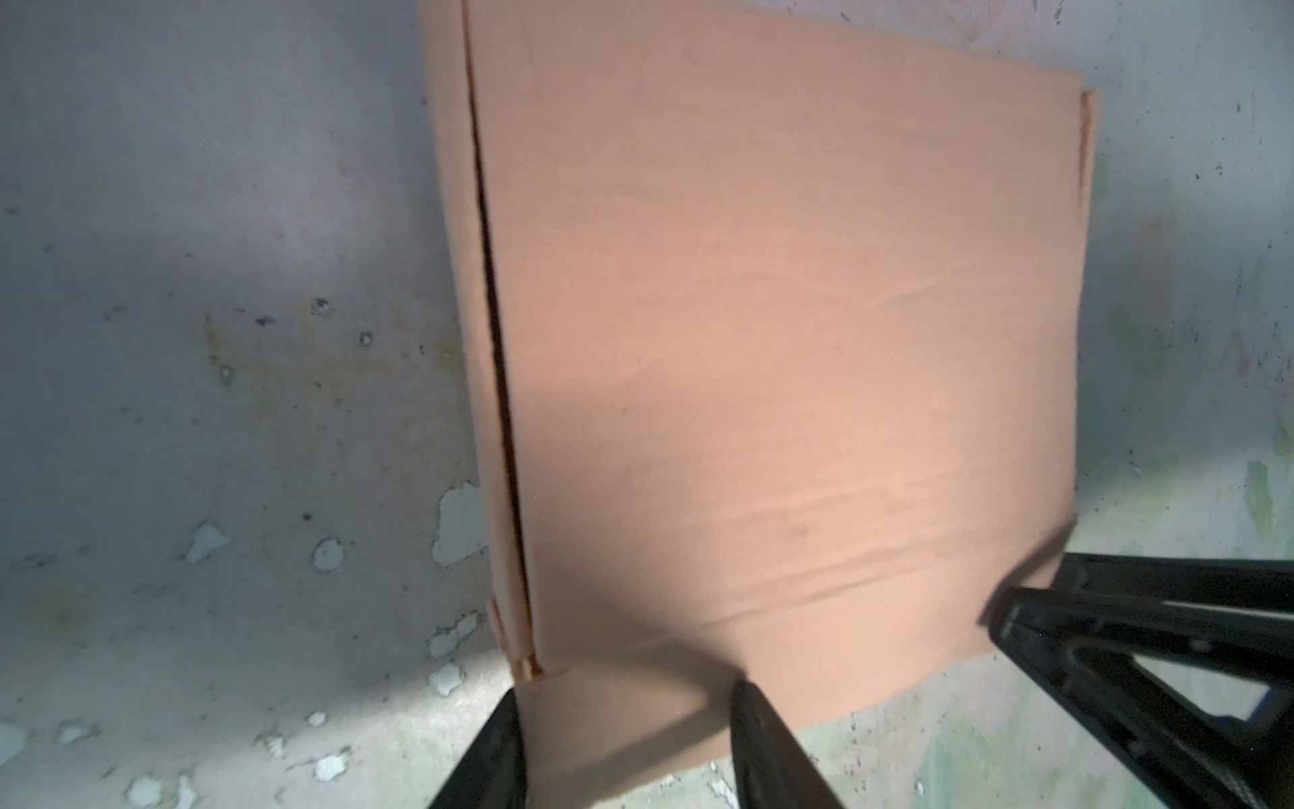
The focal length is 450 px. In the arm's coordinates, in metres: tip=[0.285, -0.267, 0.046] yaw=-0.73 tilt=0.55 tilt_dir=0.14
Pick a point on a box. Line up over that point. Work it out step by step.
Box: at (765, 214)
Where the gripper would land: (625, 705)
Offset right in the picture ≈ 0.022 m
Offset up in the picture ≈ 0.091 m
Picture right, in the arm's axes = (cos(yaw), sin(yaw)) = (cos(-0.73), sin(-0.73)) = (0.745, -0.667)
Picture up, in the arm's axes = (-sin(yaw), cos(yaw)) = (0.667, 0.745)
Move = offset right * picture right + offset up * picture up = 0.022 * (0.745, -0.667) + 0.091 * (0.667, 0.745) = (0.077, 0.053) m
Goal = tip + move = (0.285, -0.267) + (0.077, 0.053) = (0.362, -0.214) m
Distance to move = sqrt(0.077^2 + 0.053^2) = 0.093 m
Lined up before the move (within 0.02 m)? 0.093 >= 0.02, so no
